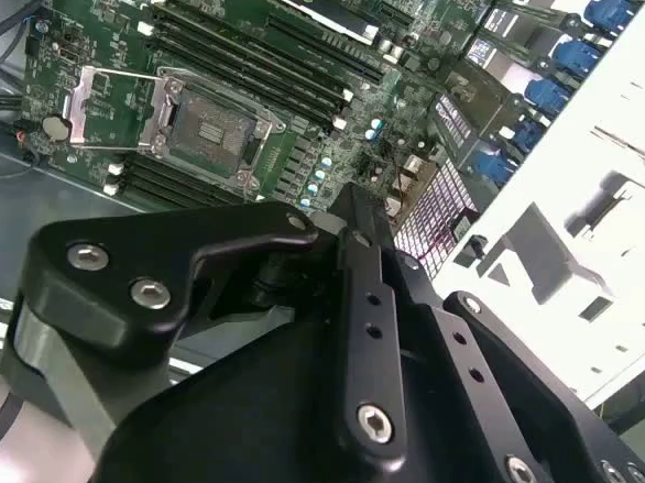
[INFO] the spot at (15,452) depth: 39 cm
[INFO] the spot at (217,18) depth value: 30 cm
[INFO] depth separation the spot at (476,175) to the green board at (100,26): 7 cm
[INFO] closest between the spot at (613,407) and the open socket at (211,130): the open socket at (211,130)
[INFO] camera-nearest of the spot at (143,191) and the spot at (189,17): the spot at (189,17)
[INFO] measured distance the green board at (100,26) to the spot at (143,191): 13 cm
